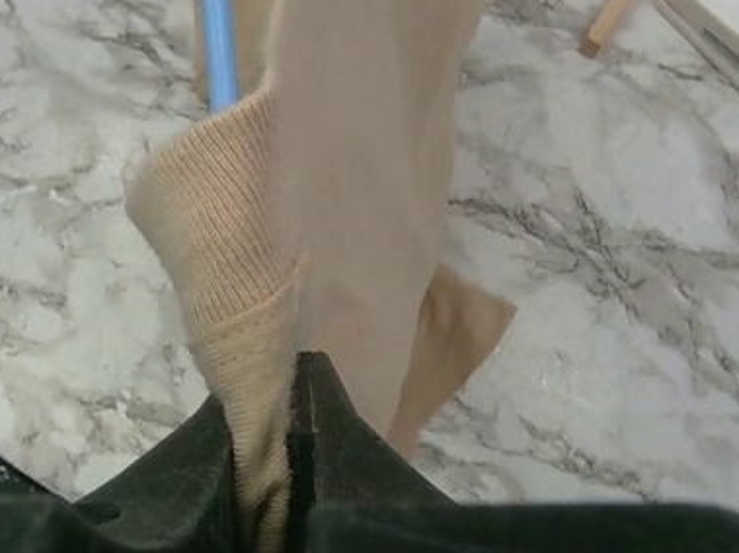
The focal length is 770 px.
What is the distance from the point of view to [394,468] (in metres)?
0.09

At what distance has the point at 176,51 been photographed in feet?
1.84

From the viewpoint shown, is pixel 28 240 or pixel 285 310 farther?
pixel 28 240

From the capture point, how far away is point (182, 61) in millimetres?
560

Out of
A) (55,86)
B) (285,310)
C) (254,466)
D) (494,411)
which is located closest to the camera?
(254,466)

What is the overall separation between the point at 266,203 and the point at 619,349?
1.485 feet

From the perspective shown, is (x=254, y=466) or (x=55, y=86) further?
(x=55, y=86)

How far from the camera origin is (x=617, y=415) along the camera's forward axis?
1.675 feet

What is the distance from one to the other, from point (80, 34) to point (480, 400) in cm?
39.9

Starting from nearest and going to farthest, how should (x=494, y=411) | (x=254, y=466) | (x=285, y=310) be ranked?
(x=254, y=466) → (x=285, y=310) → (x=494, y=411)

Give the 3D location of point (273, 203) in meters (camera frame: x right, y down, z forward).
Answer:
(-0.013, -0.010, 0.106)

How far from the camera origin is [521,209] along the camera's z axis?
53.4cm

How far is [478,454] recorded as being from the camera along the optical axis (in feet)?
1.67

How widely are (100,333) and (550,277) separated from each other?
1.032 ft

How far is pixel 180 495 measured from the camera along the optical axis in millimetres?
77

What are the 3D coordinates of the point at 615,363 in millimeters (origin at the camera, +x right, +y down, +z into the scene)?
(161, 57, 516)

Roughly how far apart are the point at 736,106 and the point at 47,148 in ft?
1.61

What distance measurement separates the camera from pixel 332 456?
0.297 feet

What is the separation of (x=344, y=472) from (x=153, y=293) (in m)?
0.47

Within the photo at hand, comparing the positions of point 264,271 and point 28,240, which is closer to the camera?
point 264,271

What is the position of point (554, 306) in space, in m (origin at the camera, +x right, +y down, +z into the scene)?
(0.123, 0.020, 0.523)

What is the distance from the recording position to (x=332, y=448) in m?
0.09

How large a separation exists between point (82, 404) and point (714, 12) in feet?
1.63
